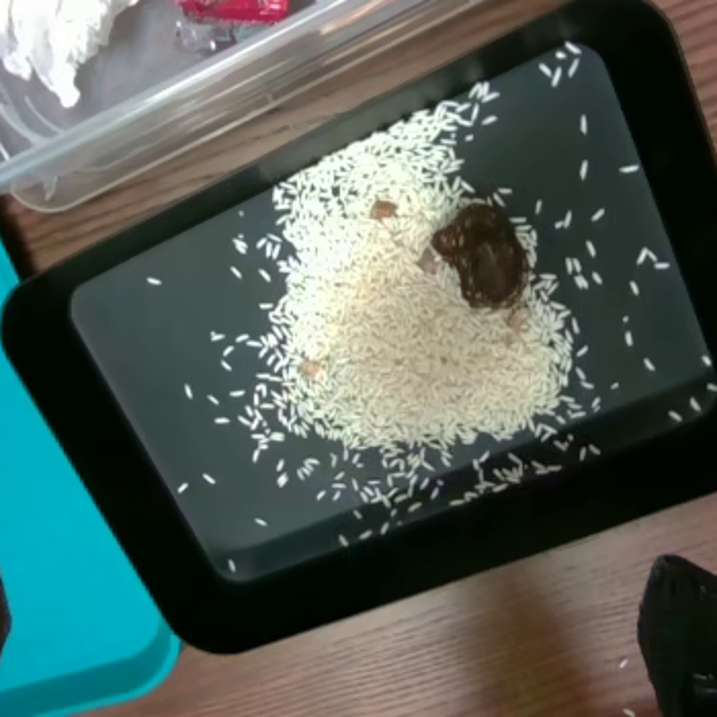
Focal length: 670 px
<question>How far across, left or right, is the black tray near (105, 334) from the jaws?</question>
<answer>0.099 meters left</answer>
<question>Where along the depth axis is the black tray near (105, 334), counting from the camera?</question>
<answer>0.303 meters</answer>
